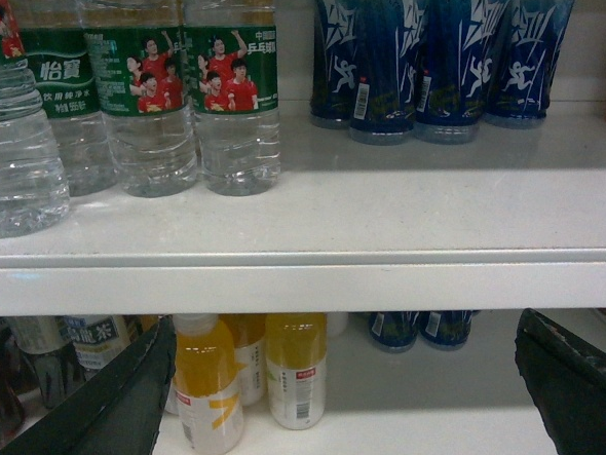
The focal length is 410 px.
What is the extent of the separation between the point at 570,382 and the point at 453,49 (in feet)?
1.24

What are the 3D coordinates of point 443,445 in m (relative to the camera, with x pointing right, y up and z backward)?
(0.157, -0.244, -0.452)

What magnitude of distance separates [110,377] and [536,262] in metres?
0.25

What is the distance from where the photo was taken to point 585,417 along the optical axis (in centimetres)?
7.6

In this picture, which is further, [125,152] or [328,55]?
[328,55]

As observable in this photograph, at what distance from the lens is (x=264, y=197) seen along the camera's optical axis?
0.32m

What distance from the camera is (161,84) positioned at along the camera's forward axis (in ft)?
0.92

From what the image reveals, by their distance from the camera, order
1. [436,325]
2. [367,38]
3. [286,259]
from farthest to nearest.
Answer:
[436,325], [367,38], [286,259]

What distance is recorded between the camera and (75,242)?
0.850ft

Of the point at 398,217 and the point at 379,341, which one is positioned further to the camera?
the point at 379,341

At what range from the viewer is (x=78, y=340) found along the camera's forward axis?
0.40 m

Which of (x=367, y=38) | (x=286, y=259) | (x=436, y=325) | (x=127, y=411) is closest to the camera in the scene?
(x=127, y=411)

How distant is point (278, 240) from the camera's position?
26.2 centimetres

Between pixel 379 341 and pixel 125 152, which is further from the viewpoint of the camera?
pixel 379 341

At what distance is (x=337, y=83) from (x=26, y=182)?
321 millimetres

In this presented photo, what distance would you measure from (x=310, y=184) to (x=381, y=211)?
0.228 feet

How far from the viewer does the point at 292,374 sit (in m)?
0.41

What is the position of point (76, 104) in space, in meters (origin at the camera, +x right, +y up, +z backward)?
(-0.158, 0.086, -0.287)

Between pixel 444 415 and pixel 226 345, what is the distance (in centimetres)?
28.4

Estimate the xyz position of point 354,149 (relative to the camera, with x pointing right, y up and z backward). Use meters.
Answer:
(0.054, 0.080, -0.423)

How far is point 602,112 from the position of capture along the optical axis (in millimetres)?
535

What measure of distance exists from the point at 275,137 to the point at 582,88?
0.45 meters

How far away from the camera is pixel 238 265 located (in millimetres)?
250
